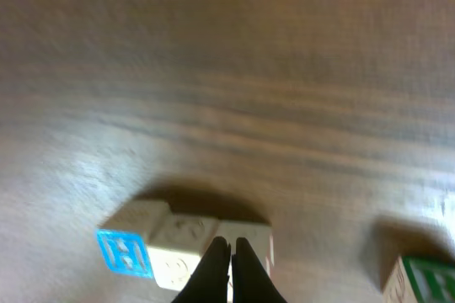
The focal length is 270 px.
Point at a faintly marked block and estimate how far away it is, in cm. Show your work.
Position in the image: (178, 244)
Edges: (156, 281), (194, 216)
Size in the image = √((194 - 156)² + (281 - 216)²) = 75 px
Physical size ≈ 3.8 cm
Depth = focal length × physical size / size in the image = 270 × 3.8 / 75 = 13.7 cm
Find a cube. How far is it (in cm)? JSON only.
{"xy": [425, 281], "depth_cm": 11.7}
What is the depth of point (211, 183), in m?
0.150
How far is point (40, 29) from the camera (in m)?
0.140
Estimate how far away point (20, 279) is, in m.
0.258
